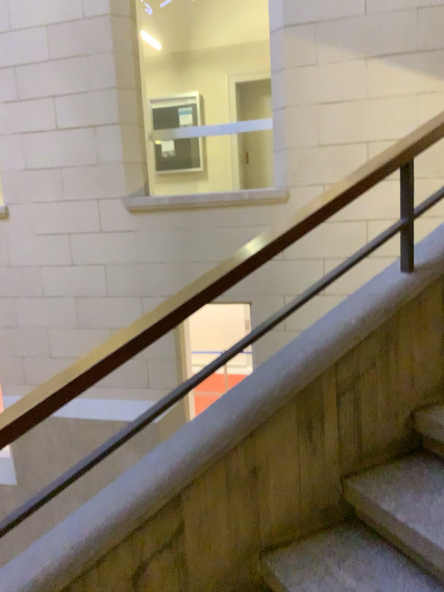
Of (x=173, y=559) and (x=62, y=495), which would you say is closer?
(x=173, y=559)

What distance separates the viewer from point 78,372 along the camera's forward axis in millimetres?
1288

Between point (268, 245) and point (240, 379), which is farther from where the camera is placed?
point (240, 379)

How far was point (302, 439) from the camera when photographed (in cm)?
155

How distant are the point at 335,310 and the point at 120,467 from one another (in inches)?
35.5

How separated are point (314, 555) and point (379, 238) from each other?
3.42 feet

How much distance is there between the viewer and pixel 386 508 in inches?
57.2

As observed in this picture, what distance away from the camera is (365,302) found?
175cm

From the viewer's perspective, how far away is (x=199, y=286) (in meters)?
1.42

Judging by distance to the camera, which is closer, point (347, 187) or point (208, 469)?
point (208, 469)

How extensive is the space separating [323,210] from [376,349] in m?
0.50

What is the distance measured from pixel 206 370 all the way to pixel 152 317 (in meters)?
0.23

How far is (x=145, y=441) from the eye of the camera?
160 centimetres

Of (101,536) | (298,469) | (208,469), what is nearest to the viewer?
(101,536)

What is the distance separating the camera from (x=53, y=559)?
1312mm

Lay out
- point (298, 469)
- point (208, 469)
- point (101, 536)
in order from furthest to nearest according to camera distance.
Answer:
point (298, 469)
point (208, 469)
point (101, 536)

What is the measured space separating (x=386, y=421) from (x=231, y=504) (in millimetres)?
622

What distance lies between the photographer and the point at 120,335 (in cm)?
134

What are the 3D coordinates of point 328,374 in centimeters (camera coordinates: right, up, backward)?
(34, -27, -157)

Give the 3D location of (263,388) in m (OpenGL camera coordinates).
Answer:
(0.13, -0.31, -1.55)

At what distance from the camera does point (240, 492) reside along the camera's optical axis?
147 cm

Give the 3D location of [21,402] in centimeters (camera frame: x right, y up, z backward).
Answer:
(-49, -28, -121)

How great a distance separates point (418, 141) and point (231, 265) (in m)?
0.82
